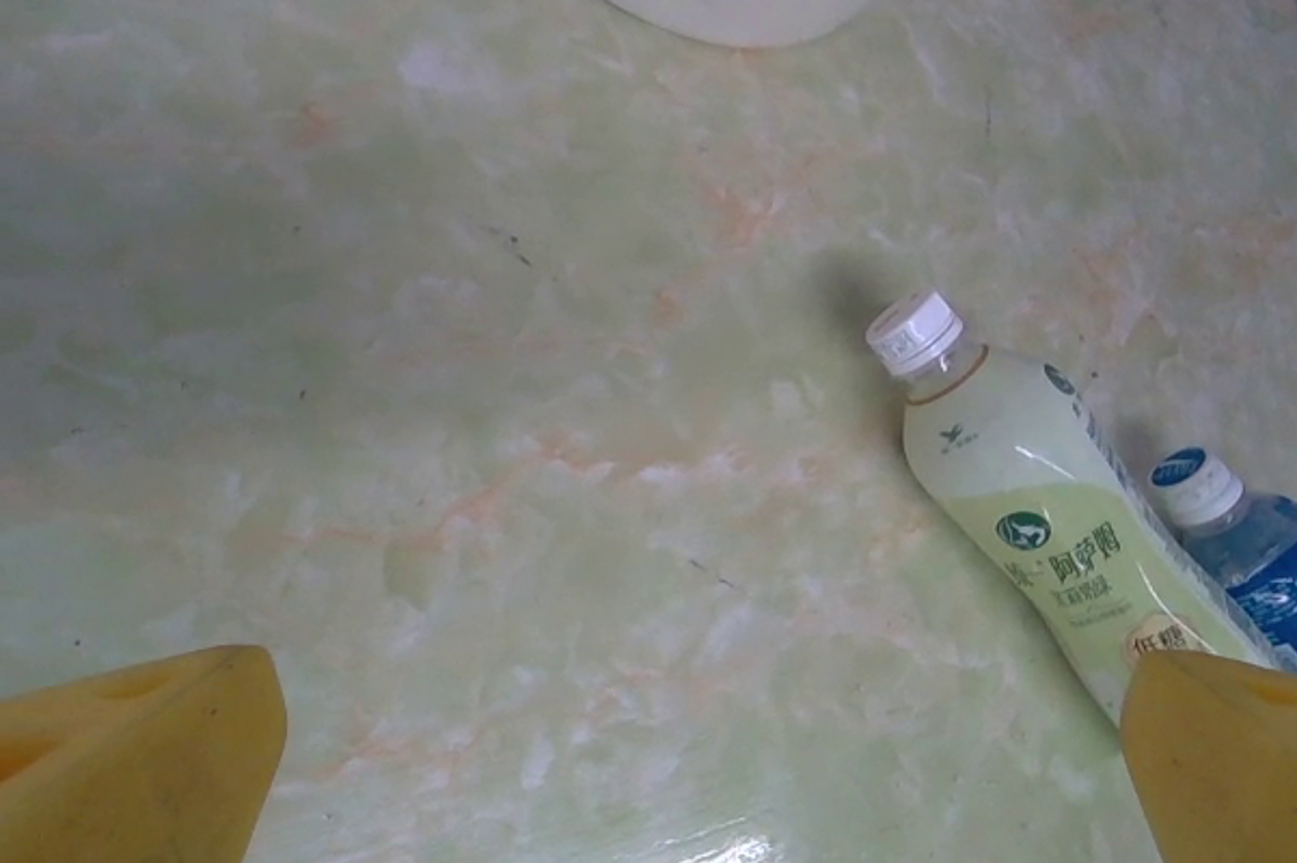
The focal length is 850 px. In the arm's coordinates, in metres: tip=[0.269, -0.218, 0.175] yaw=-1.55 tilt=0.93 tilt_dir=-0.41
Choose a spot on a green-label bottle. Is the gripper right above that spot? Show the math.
Green-label bottle: pixel (1036, 505)
Where the gripper would land: (414, 637)
Offset right in the image ≈ 0.187 m
Offset up in the image ≈ 0.045 m
Image right, in the arm's axes = (cos(yaw), sin(yaw)) = (cos(-1.55), sin(-1.55)) = (0.021, -1.000)
Image up, in the arm's axes = (-sin(yaw), cos(yaw)) = (1.000, 0.021)
Move = offset right · image right + offset up · image up = 0.187 · (0.021, -1.000) + 0.045 · (1.000, 0.021) = (0.049, -0.186) m
New position = tip + move = (0.269, -0.218) + (0.049, -0.186) = (0.318, -0.404) m
Distance to move = √(0.049² + (-0.186)²) = 0.192 m
Lined up (within 0.02 m)? 0.192 ≥ 0.02, so no
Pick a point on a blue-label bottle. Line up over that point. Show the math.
Blue-label bottle: pixel (1272, 579)
Where the gripper would land: (414, 637)
Offset right in the image ≈ 0.329 m
Offset up in the image ≈ 0.027 m
Image right, in the arm's axes = (cos(yaw), sin(yaw)) = (cos(-1.55), sin(-1.55)) = (0.021, -1.000)
Image up, in the arm's axes = (-sin(yaw), cos(yaw)) = (1.000, 0.021)
Move = offset right · image right + offset up · image up = 0.329 · (0.021, -1.000) + 0.027 · (1.000, 0.021) = (0.034, -0.328) m
New position = tip + move = (0.269, -0.218) + (0.034, -0.328) = (0.303, -0.546) m
Distance to move = √(0.034² + (-0.328)²) = 0.330 m
Lined up before moving (within 0.02 m)? 0.330 ≥ 0.02, so no
